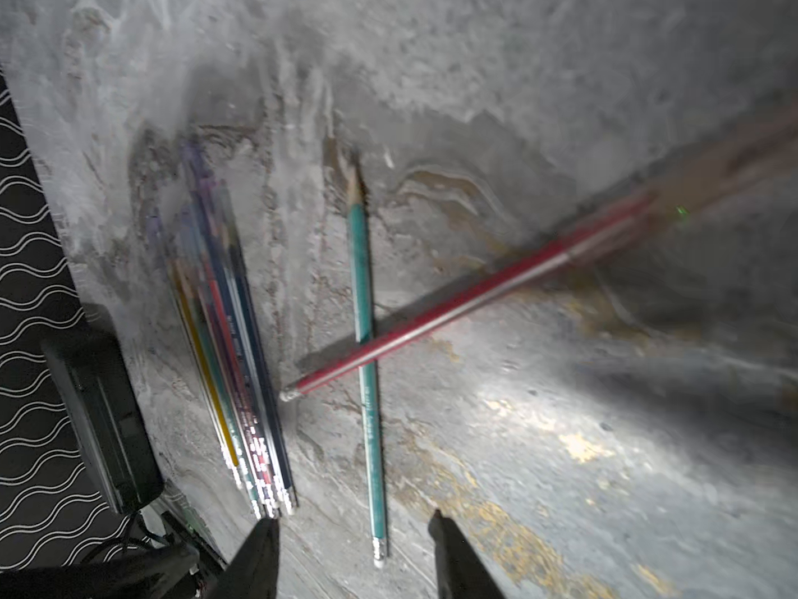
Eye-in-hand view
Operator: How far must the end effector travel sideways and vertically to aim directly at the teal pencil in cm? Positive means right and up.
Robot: (-0.3, 5.6)
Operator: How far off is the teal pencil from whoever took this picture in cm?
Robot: 14.8
